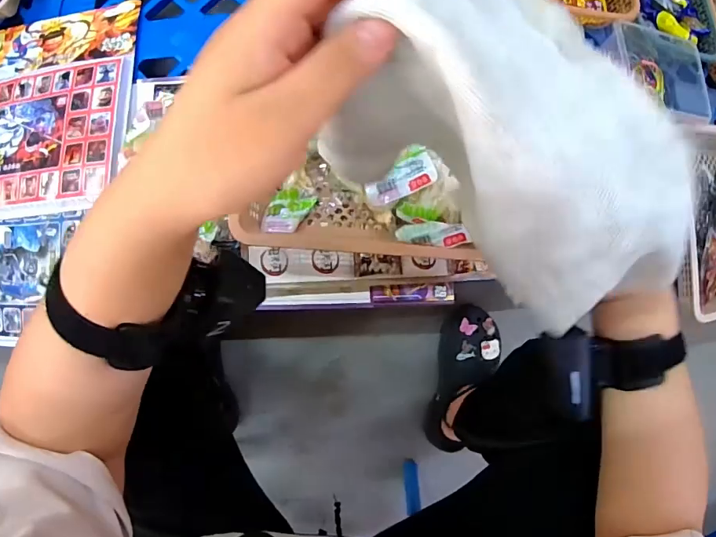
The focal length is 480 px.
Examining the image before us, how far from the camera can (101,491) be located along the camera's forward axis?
0.228m

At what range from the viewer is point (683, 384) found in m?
0.274

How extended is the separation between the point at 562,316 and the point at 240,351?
642 millimetres

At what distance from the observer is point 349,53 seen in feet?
0.501

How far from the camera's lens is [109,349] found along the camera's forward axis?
0.207m

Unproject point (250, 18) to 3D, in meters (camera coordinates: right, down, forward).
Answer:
(-0.036, -0.082, 0.141)

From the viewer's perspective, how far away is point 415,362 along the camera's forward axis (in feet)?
2.652

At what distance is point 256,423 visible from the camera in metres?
0.771

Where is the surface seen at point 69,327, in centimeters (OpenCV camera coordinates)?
(-13.6, 2.9, 19.8)

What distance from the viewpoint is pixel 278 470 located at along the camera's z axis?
2.568 feet

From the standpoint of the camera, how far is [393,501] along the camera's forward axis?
2.636ft

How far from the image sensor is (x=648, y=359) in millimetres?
277

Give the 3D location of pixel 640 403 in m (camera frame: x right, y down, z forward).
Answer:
(0.196, 0.096, 0.285)
